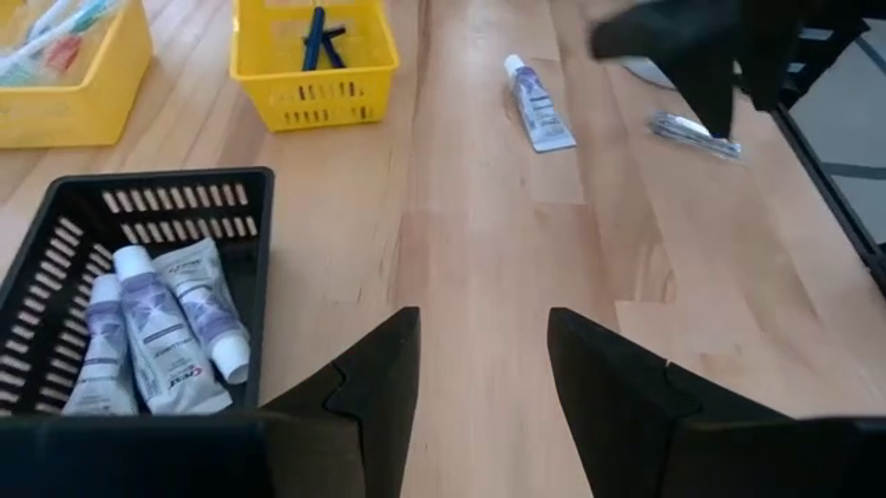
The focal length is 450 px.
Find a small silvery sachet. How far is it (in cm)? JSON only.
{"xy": [688, 132], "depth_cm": 38.0}
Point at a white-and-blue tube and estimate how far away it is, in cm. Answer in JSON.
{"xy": [537, 107], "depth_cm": 37.1}
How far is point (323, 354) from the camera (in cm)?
24.7
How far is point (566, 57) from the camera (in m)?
0.444
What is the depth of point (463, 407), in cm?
23.7
